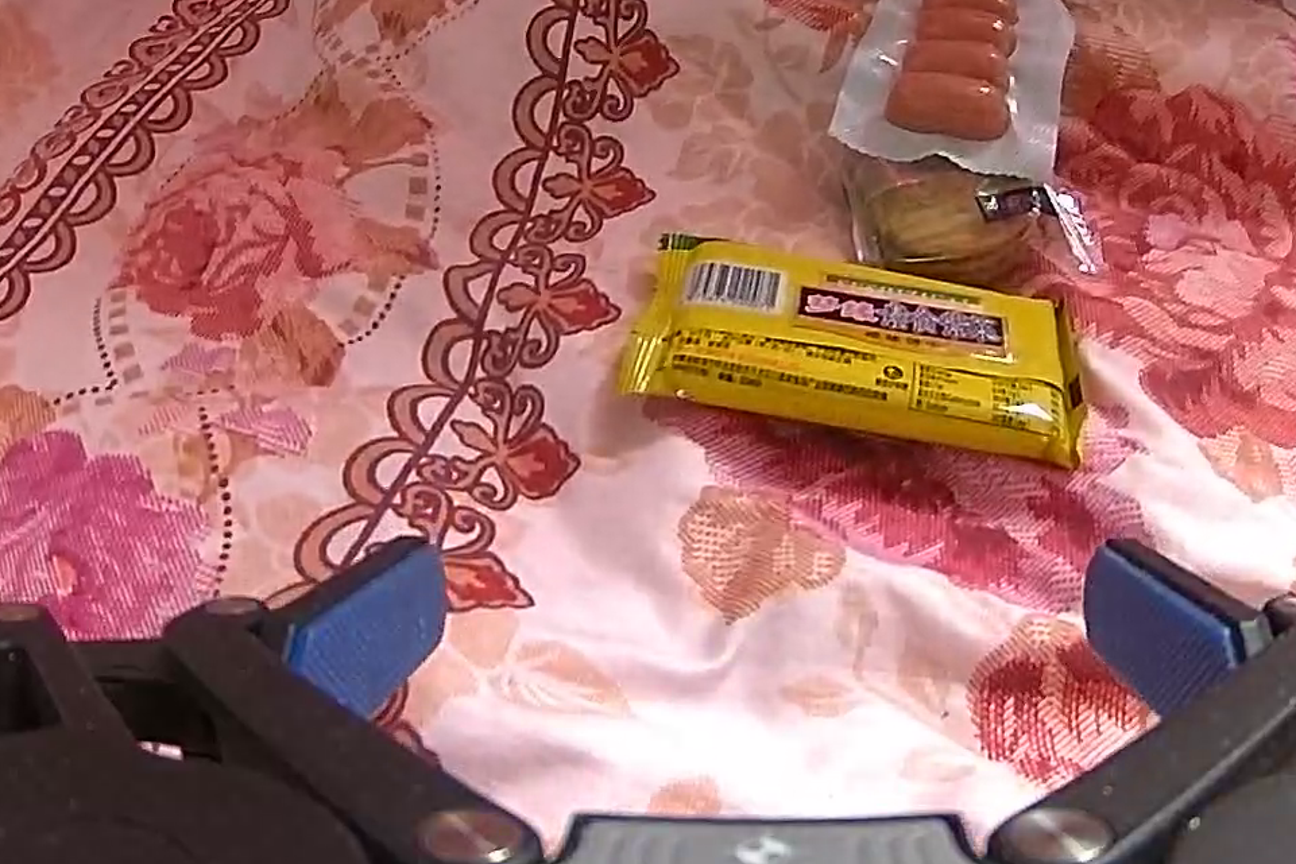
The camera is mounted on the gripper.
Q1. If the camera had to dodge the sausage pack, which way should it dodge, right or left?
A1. left

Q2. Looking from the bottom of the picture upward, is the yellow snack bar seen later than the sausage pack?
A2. no

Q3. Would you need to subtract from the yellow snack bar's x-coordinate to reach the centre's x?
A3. yes

